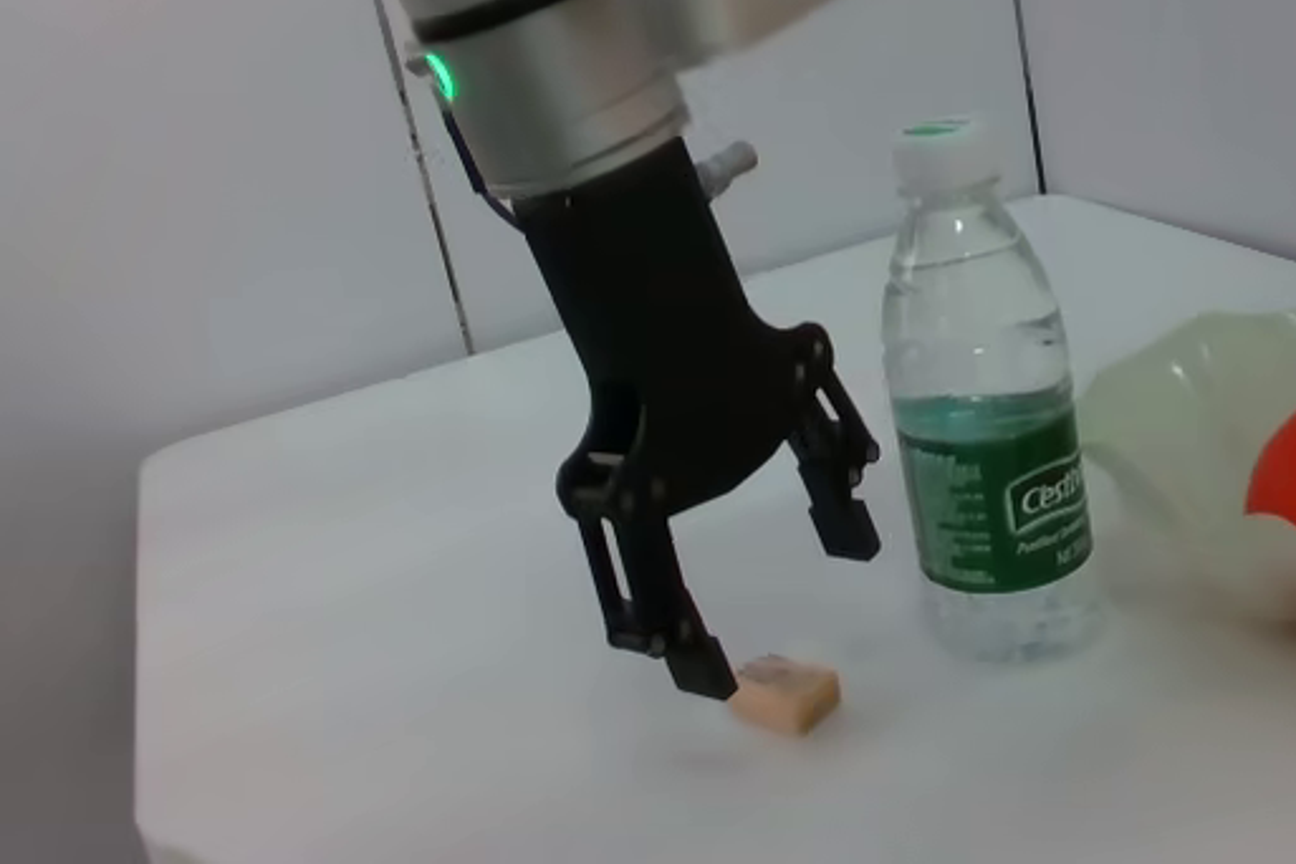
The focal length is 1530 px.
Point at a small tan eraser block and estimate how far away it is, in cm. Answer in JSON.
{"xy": [786, 693], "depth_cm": 48.7}
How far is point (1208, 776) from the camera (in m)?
0.436
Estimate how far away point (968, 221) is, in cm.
47.7
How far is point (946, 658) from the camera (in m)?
0.518
